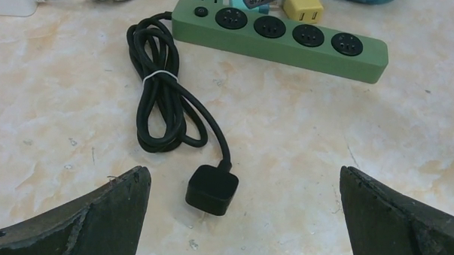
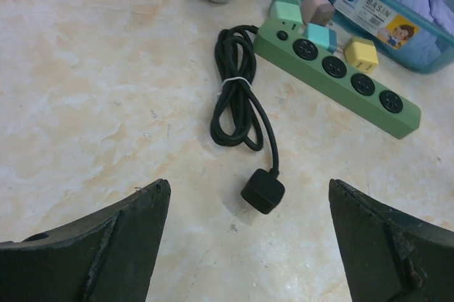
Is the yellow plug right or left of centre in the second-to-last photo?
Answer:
right
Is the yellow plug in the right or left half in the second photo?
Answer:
right
